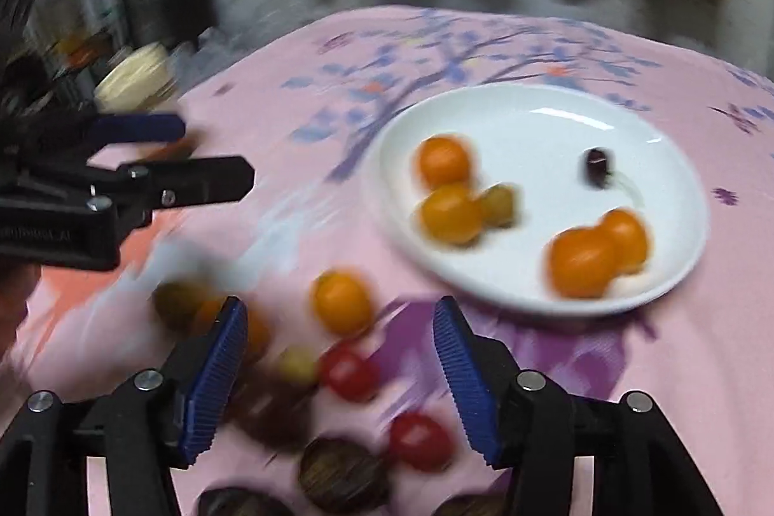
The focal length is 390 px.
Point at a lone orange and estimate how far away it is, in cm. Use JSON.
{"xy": [343, 303], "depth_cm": 19.3}
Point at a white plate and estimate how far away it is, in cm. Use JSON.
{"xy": [677, 256], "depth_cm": 17.0}
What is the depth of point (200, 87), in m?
0.548
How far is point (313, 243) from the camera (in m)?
0.270
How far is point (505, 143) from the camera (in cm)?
31.2
